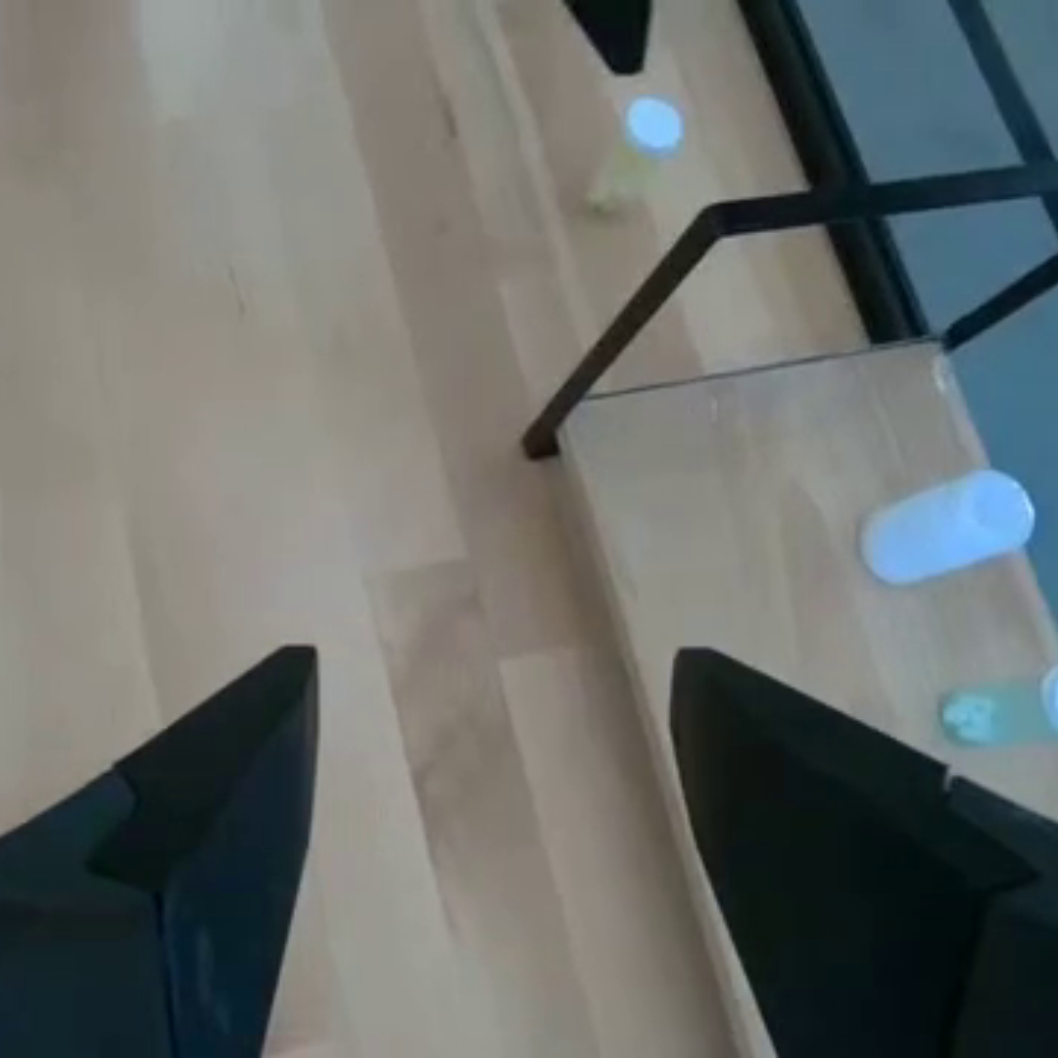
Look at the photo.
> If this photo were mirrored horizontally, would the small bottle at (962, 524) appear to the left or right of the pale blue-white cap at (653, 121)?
left
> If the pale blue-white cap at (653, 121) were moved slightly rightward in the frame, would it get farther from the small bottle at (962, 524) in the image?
no
